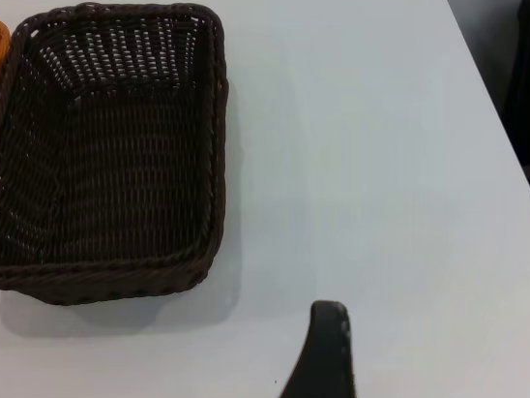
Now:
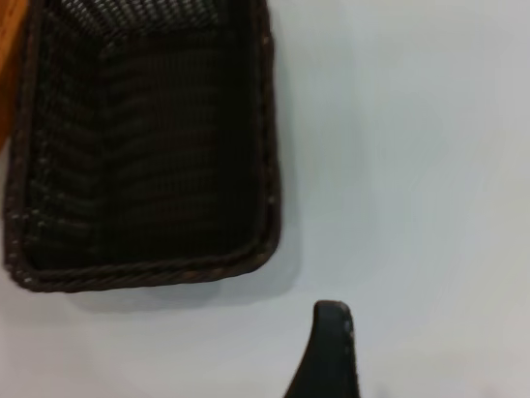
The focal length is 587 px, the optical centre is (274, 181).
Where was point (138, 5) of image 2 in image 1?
[108, 63]
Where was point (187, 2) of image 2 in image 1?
[152, 64]
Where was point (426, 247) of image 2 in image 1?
[357, 277]
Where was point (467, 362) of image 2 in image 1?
[392, 385]
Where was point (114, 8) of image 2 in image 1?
[86, 64]
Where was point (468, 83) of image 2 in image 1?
[397, 145]
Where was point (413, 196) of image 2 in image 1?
[346, 233]
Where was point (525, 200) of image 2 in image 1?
[446, 243]
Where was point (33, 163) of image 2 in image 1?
out of view
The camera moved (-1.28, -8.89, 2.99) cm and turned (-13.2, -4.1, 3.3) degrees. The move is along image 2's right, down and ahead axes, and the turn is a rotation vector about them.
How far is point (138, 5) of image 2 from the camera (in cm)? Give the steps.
Same point in image 1: (108, 63)
Lens distortion: small
Without the rotation = (108, 63) rotated by (13.2, 4.1, -3.3) degrees = (131, -74)
Disparity in y = -74 - 5 = -79 px
Pixels from centre = -74 - 181 = -255 px
Depth = (focal length · move down - pixels from centre · move ahead) / disparity = (587 · (-8.89) - (-255) · 2.99) / (-79) = (-5218.43 - (-762.45)) / (-79) = -4455.98 / (-79) = 56.4 cm
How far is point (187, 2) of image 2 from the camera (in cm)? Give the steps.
Same point in image 1: (152, 64)
Lens distortion: small
Without the rotation = (152, 64) rotated by (13.2, 4.1, -3.3) degrees = (177, -77)
Disparity in y = -77 - 2 = -79 px
Pixels from centre = -77 - 181 = -258 px
Depth = (focal length · move down - pixels from centre · move ahead) / disparity = (587 · (-8.89) - (-258) · 2.99) / (-79) = (-5218.43 - (-771.42)) / (-79) = -4447.01 / (-79) = 56.3 cm
